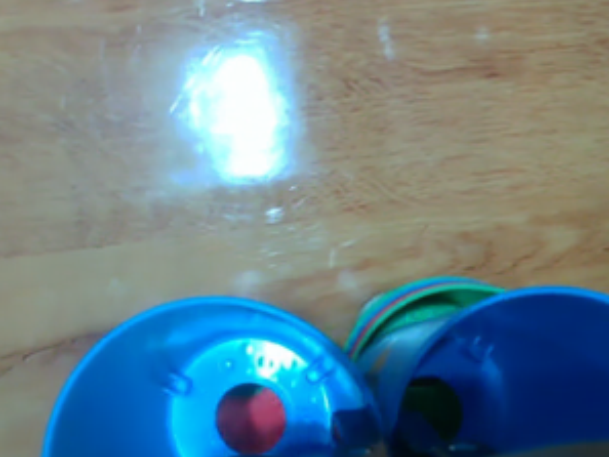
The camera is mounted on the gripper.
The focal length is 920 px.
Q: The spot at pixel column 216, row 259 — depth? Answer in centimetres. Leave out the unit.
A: 41.9
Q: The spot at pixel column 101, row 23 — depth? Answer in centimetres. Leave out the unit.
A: 41.6
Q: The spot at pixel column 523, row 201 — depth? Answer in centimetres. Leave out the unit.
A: 42.1
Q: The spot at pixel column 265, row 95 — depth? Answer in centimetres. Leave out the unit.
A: 41.8
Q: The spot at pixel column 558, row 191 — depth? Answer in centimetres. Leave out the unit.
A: 42.1
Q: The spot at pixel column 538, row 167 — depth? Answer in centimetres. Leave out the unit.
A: 42.0
